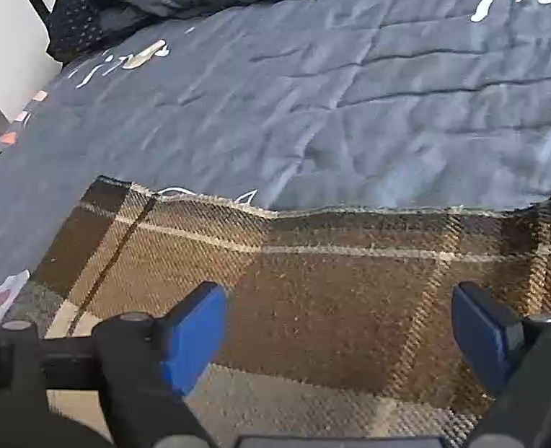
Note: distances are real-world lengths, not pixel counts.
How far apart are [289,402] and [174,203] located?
0.575ft

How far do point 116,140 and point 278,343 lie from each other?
364 mm

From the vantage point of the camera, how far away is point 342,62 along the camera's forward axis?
42.3 centimetres

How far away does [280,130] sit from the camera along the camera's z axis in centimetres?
39.3

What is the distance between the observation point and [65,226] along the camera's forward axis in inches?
15.03

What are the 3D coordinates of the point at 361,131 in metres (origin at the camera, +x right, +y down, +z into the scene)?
(0.056, -0.060, 0.345)

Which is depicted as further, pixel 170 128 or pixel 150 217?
pixel 170 128

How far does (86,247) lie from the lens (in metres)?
0.35

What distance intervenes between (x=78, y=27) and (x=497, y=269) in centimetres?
74.9

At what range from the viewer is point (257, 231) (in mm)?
297

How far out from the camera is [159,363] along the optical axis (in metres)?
0.08

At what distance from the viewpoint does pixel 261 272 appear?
268 millimetres

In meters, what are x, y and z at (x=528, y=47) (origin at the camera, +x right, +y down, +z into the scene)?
(0.172, -0.120, 0.325)

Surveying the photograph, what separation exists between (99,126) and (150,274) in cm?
32.7

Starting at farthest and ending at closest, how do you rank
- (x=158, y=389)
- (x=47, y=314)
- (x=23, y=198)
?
(x=23, y=198) → (x=47, y=314) → (x=158, y=389)

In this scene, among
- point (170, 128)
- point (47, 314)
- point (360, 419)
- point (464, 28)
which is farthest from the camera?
point (170, 128)

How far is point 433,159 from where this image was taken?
0.964ft

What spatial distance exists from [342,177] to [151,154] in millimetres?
211

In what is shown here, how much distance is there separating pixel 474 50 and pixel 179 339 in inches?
13.11

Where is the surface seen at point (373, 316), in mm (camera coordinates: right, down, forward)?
(38, 37, 211)

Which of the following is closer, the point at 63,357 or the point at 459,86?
the point at 63,357

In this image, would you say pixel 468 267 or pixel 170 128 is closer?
pixel 468 267

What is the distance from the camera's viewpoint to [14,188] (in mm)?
584
